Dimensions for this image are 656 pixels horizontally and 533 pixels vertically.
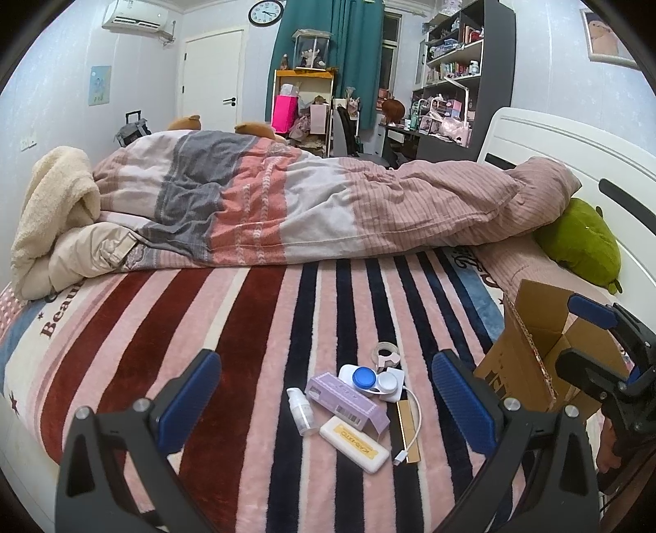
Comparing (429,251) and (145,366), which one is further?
(429,251)

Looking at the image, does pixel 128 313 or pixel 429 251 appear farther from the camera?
pixel 429 251

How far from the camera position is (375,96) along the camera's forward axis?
2.177 meters

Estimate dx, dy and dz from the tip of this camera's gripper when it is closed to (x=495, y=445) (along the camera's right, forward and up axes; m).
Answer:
(0.051, -0.081, -0.016)

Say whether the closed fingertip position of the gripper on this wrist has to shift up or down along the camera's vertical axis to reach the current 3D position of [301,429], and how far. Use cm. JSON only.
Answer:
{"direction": "down", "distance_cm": 13.7}

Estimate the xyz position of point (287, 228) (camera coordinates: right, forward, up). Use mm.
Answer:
(-79, 495, 98)

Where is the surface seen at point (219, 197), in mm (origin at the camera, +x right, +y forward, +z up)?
(-231, 488, 172)

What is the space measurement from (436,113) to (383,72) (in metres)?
1.399

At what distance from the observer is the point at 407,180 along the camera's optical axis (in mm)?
544

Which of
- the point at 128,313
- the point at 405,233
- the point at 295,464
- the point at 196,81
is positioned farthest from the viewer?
the point at 196,81

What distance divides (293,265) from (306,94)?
8.397ft

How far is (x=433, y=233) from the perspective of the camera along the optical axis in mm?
503

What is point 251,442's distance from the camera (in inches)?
9.08

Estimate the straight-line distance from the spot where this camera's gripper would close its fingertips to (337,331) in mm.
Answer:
265

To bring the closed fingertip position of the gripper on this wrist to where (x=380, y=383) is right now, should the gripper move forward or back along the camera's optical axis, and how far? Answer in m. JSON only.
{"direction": "forward", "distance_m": 0.161}

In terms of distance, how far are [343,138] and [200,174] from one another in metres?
1.505

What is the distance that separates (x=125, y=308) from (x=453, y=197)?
72.4 centimetres

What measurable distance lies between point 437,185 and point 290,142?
2.255 meters

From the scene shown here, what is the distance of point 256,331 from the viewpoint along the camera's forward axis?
1.213 ft

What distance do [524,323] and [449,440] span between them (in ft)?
0.626

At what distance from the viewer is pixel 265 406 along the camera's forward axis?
0.272 metres

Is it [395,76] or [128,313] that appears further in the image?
[395,76]

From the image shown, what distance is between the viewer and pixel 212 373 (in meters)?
0.098

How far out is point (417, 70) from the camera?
76.18 inches

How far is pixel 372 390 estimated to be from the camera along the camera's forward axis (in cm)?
28.9

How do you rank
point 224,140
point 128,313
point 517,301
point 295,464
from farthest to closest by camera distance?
point 224,140
point 128,313
point 517,301
point 295,464

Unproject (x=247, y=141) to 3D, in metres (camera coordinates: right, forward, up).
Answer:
(-0.223, 0.604, 0.380)
